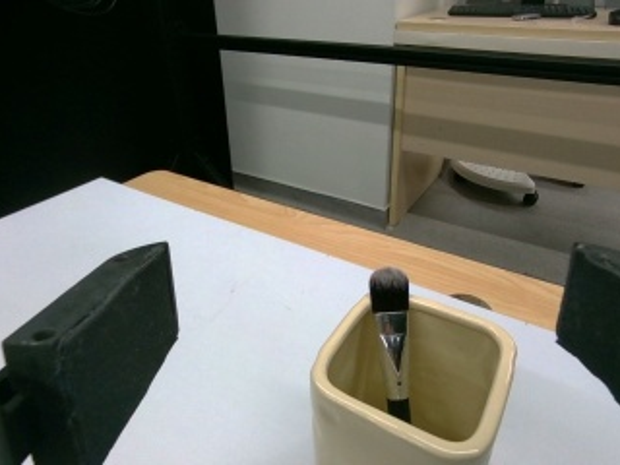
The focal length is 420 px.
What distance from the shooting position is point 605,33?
0.999 m

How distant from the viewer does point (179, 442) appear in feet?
0.905

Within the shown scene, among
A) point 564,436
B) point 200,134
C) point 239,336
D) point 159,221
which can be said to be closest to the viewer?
point 564,436

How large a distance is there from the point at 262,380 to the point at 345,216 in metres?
1.426

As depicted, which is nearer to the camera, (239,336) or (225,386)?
(225,386)

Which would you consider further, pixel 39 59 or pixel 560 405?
pixel 39 59

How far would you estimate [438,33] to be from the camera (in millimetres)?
1195

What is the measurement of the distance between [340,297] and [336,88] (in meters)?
1.254

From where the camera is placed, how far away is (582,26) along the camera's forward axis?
42.29 inches

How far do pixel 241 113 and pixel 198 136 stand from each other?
0.819 feet

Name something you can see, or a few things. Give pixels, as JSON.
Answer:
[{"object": "cup", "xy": [413, 407]}]

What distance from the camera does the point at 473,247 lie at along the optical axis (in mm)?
1519

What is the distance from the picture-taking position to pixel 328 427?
18.6 cm

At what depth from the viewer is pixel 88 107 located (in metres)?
1.327

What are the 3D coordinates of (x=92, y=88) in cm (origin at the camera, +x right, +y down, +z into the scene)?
(-67.2, -44.7, 132.4)

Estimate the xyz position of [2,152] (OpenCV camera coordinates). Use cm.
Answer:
(-83.2, -21.8, 117.2)

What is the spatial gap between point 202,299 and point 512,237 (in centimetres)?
145.3

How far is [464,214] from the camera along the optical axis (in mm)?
1726
